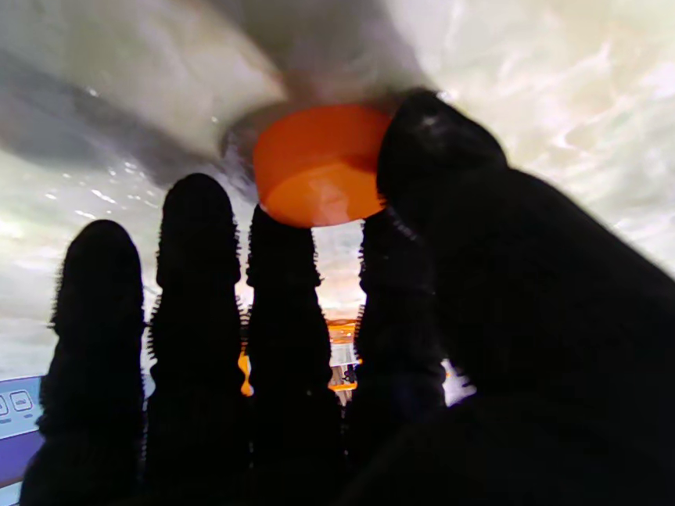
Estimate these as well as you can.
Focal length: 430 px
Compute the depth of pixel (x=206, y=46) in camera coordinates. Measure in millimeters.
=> Around 66 mm.
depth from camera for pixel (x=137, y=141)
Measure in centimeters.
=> About 8.6 cm from the camera.
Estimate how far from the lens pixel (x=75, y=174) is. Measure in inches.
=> 3.7 in, roughly.
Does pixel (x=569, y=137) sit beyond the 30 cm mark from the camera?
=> No
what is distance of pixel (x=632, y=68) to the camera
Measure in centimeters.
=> Maybe 9.4 cm.
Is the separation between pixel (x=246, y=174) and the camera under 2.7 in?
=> No
